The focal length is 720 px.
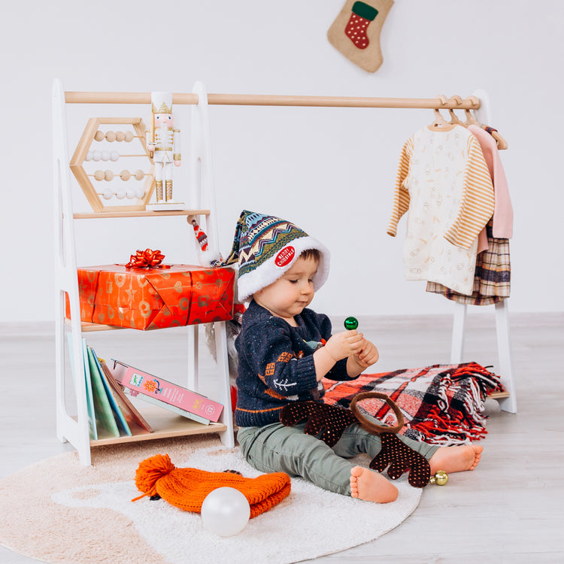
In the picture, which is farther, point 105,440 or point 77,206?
point 77,206

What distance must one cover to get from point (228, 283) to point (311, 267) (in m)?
0.22

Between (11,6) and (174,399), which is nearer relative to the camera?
(174,399)

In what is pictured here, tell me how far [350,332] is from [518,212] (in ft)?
8.36

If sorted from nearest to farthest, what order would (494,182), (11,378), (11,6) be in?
(494,182) → (11,378) → (11,6)

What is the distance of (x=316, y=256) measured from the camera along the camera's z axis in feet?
5.84

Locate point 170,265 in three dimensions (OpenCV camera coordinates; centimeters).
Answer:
(-30, -4, 191)

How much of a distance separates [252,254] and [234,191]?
1971 millimetres

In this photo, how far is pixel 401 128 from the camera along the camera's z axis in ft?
12.3

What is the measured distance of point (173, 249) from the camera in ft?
12.1

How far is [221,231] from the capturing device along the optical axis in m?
3.75

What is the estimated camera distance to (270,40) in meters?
3.66

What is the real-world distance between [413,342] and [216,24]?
187cm

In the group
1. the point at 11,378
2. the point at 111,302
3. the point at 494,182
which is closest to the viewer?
the point at 111,302

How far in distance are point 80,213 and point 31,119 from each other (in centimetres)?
211

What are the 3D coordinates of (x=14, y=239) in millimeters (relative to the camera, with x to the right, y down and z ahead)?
(-1357, -216, 3643)

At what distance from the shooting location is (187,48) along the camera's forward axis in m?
3.62

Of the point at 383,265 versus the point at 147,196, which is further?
the point at 383,265

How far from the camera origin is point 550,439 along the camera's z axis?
1.95 m

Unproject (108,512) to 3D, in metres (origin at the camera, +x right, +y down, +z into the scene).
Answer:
(-0.35, 0.47, 1.45)

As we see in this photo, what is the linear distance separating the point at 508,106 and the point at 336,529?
300cm

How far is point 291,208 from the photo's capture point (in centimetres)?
373

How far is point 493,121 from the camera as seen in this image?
3775 mm
